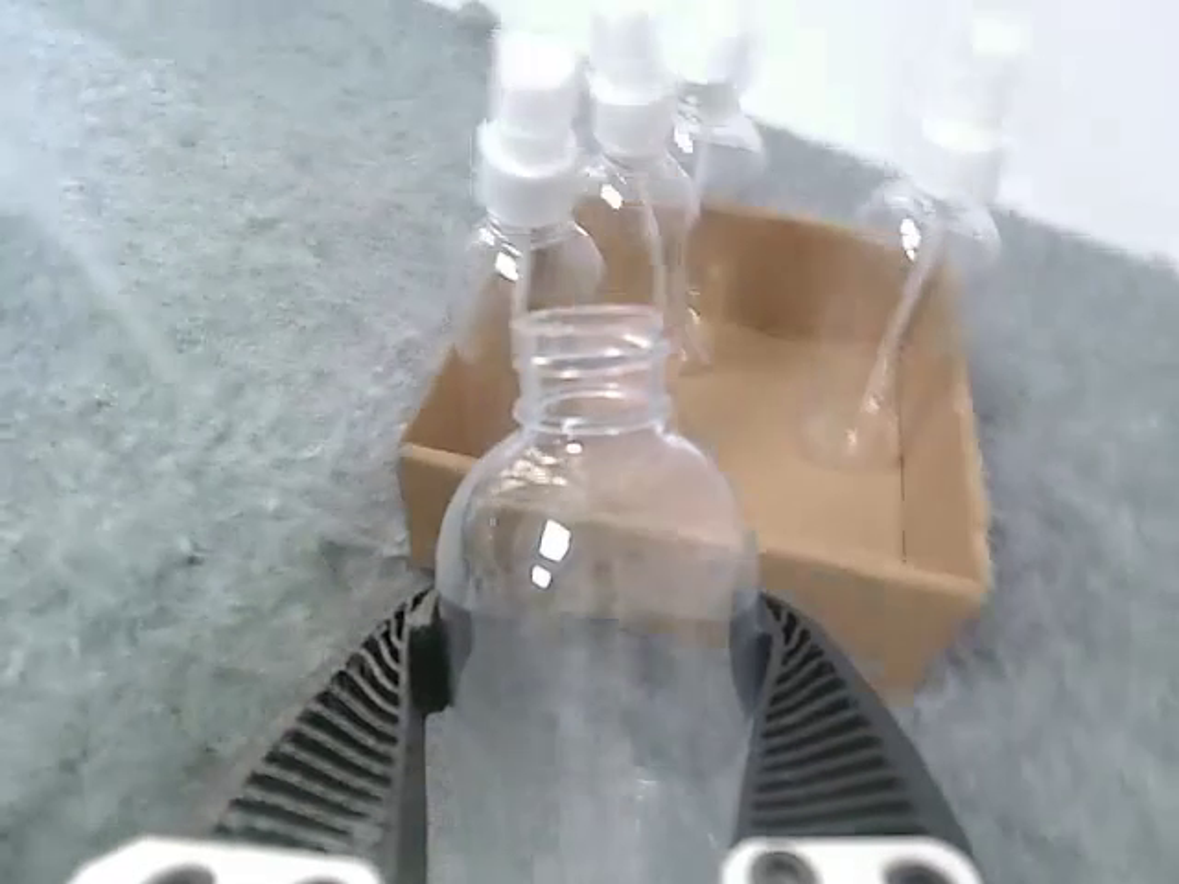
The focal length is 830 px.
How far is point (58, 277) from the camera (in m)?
0.330
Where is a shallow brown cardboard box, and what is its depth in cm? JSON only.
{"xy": [776, 321], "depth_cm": 33.1}
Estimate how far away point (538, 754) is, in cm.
12.1
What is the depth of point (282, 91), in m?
0.442
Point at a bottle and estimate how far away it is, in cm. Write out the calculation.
Pixel: (599, 562)
Endpoints: (441, 593), (754, 593)
Apparent span = 754 - 441 = 313 px
Physical span ≈ 4.5 cm
Distance from the camera = focal length · physical span / apparent span = 830 · 4.5 / 313 = 11.9 cm
